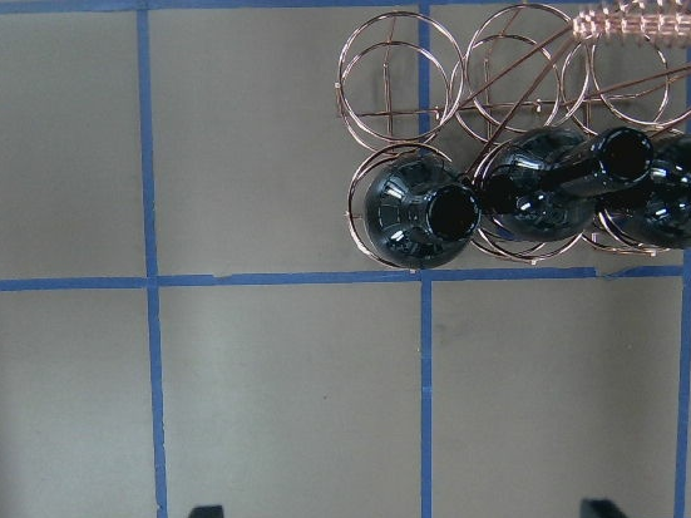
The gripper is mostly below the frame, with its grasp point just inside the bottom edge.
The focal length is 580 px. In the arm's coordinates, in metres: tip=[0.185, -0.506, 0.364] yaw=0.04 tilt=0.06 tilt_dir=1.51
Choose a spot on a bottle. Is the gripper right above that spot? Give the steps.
Bottle: at (423, 213)
Going straight down, the gripper lands at: (367, 353)
Gap right in the picture ≈ 0.021 m
Gap up in the picture ≈ 0.095 m
Picture right, in the arm's axes = (cos(yaw), sin(yaw)) = (cos(0.04), sin(0.04)) = (0.999, 0.040)
Picture up, in the arm's axes = (-sin(yaw), cos(yaw)) = (-0.040, 0.999)
Move = gap right × picture right + gap up × picture up = 0.021 × (0.999, 0.040) + 0.095 × (-0.040, 0.999) = (0.017, 0.096) m
Goal = tip + move = (0.185, -0.506) + (0.017, 0.096) = (0.202, -0.410) m
Distance to move = √(0.017² + 0.096²) = 0.097 m
Lined up (within 0.02 m)? 0.097 ≥ 0.02, so no
